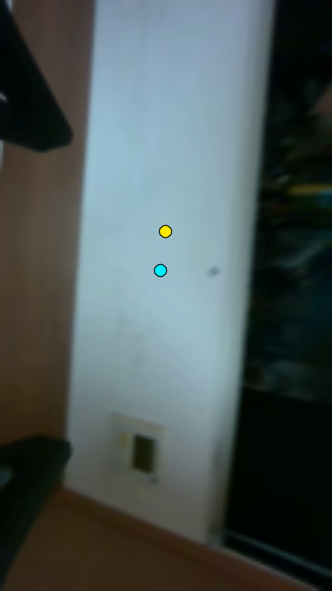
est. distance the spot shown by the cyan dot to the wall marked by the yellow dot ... 8.2 cm
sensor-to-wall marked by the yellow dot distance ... 63.5 cm
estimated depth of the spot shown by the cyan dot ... 63.9 cm
